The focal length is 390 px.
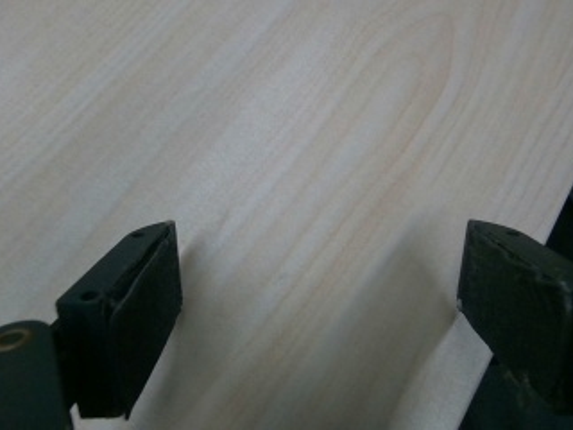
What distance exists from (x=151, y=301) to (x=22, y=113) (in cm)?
8.5

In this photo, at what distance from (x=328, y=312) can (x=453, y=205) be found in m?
0.049

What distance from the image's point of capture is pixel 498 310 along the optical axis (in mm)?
77

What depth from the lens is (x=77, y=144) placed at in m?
0.115

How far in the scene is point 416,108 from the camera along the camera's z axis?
12.4 centimetres

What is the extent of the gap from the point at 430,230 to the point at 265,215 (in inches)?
1.87

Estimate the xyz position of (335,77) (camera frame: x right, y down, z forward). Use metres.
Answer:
(0.016, -0.045, 0.126)

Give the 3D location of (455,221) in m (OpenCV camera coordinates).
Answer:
(0.049, 0.002, 0.112)

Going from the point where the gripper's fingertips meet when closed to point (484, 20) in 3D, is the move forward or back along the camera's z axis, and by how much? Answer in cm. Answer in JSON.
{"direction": "forward", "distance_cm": 2.4}

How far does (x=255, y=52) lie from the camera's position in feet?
0.418

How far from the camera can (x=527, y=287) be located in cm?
6.8

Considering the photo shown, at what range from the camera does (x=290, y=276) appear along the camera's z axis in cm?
10.5

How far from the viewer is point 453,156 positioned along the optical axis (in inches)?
4.68

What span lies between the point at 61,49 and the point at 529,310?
0.147 m

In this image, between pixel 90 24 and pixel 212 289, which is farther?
pixel 90 24

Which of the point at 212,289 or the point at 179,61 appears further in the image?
the point at 179,61

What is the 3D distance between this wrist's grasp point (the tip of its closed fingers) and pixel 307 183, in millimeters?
16

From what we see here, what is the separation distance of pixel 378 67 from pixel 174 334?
0.338 ft

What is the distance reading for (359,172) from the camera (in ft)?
0.379

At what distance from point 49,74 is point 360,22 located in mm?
104

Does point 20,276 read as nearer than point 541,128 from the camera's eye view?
Yes

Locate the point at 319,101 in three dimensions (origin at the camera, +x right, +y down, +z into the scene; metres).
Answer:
(0.011, -0.036, 0.123)

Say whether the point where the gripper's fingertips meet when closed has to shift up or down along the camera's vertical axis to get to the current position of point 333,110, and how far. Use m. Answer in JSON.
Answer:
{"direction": "up", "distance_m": 0.039}

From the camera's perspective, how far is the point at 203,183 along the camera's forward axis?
0.368ft

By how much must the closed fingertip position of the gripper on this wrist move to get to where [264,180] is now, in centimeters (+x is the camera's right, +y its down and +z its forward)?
(-1.8, -1.7, 0.1)
